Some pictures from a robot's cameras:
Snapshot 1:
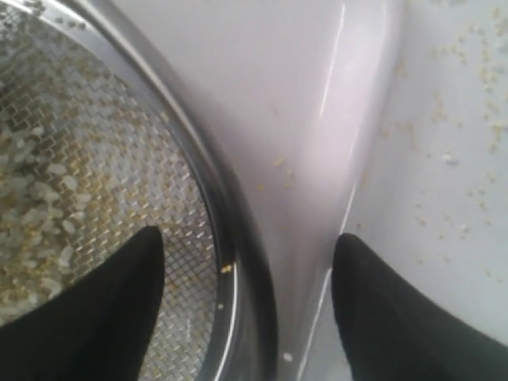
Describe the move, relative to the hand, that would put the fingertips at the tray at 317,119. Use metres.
Right by 0.022 m, up by 0.044 m and forward by 0.024 m

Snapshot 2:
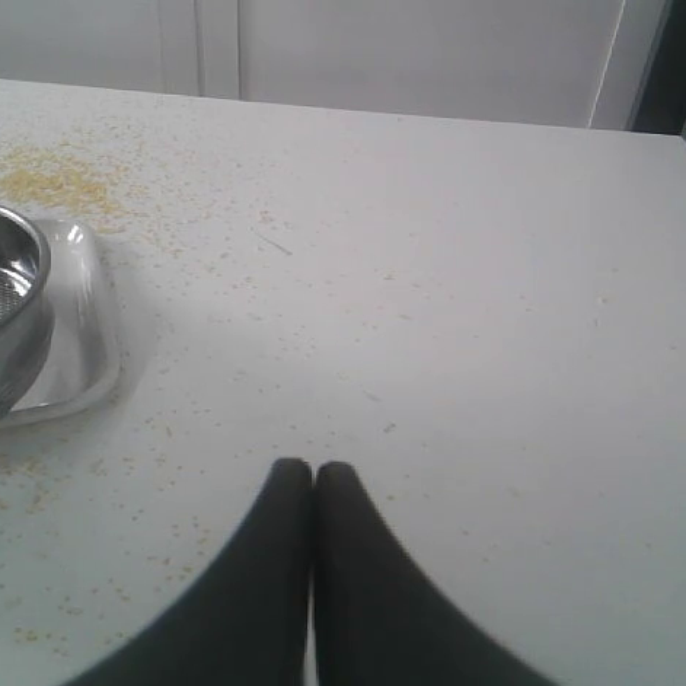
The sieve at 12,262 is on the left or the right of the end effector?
Left

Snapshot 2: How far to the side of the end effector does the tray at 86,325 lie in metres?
Left by 0.125 m

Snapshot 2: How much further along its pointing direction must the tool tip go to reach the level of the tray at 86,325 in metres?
Approximately 0.282 m

